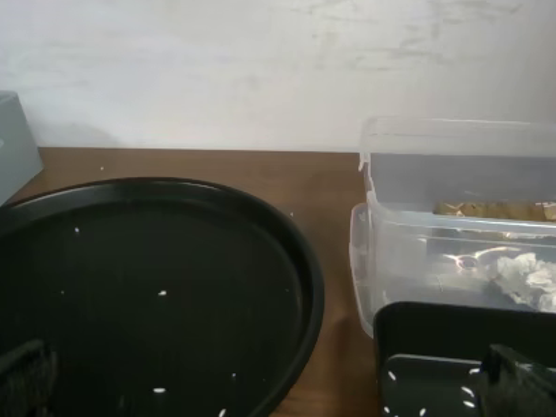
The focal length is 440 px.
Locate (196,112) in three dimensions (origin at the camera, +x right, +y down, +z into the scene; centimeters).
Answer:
(-11.3, -13.4, 61.1)

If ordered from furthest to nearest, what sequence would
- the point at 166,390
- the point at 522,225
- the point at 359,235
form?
the point at 359,235 → the point at 166,390 → the point at 522,225

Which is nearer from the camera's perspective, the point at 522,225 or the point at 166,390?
the point at 522,225

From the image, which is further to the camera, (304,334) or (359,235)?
(359,235)

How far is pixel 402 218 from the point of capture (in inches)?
10.69

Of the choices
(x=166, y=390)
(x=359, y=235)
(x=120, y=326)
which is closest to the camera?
(x=166, y=390)

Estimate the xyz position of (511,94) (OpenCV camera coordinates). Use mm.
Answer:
(295, -144, 563)

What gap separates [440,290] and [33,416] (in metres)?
0.268

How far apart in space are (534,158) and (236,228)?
29.7 cm

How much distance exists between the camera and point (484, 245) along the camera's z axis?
271 mm

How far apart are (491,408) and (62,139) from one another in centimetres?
67.9

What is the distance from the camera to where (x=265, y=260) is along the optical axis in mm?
398

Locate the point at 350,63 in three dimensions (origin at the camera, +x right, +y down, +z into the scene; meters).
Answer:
(0.092, -0.184, 0.562)

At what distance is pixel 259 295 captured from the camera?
0.360 metres

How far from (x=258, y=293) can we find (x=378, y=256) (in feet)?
0.373

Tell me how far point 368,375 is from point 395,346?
27 mm

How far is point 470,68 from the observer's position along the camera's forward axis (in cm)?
55.2

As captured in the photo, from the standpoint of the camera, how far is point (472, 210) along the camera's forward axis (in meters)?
0.422

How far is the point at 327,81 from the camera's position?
57.6cm

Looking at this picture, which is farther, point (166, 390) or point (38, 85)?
point (38, 85)

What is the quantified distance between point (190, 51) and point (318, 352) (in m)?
0.422

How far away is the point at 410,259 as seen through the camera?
11.31 inches

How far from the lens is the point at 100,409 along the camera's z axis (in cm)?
27.2
